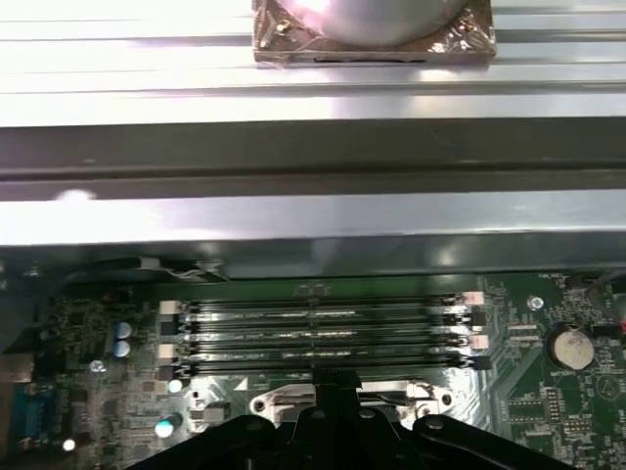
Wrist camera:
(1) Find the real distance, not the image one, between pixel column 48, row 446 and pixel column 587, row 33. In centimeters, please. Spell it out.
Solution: Forty-one centimetres
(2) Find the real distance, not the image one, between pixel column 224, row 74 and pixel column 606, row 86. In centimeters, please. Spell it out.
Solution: Twenty-five centimetres
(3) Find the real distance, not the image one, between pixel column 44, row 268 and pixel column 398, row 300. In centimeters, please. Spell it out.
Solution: Sixteen centimetres
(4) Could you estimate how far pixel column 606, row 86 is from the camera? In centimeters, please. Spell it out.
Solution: Twenty-five centimetres
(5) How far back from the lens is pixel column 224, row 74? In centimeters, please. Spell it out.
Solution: Twenty-five centimetres
